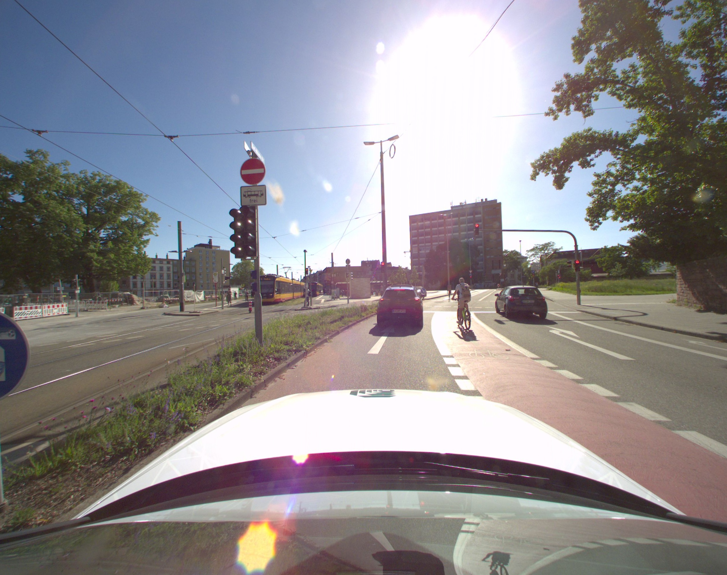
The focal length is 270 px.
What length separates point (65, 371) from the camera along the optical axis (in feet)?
18.2

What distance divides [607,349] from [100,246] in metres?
54.7

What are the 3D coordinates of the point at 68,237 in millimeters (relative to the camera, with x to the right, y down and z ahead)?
(-40552, -6517, 36766)

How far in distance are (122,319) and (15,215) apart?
100 feet

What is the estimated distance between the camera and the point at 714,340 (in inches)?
290

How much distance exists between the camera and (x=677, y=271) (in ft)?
54.1

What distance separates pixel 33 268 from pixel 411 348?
53.0 m

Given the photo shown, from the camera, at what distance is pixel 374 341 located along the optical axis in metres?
7.64

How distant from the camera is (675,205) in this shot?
14241mm

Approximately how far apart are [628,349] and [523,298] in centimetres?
607

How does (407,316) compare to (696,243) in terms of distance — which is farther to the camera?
(696,243)

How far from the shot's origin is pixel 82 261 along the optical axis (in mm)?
36305

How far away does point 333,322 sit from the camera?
34.6 feet

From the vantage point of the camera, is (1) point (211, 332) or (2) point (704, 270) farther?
(2) point (704, 270)

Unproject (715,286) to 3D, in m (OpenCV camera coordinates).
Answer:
(15.17, 0.03, 11.89)

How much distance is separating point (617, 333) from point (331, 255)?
37.8m

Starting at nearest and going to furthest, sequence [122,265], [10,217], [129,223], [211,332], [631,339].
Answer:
1. [631,339]
2. [211,332]
3. [10,217]
4. [122,265]
5. [129,223]

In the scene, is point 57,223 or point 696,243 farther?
point 57,223

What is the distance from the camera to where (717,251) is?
1404 centimetres

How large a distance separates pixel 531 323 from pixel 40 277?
53608 millimetres

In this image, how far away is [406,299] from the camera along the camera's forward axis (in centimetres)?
1016

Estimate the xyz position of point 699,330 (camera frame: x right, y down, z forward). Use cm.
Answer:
(1011, 133, 830)

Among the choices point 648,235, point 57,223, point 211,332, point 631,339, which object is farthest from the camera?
point 57,223
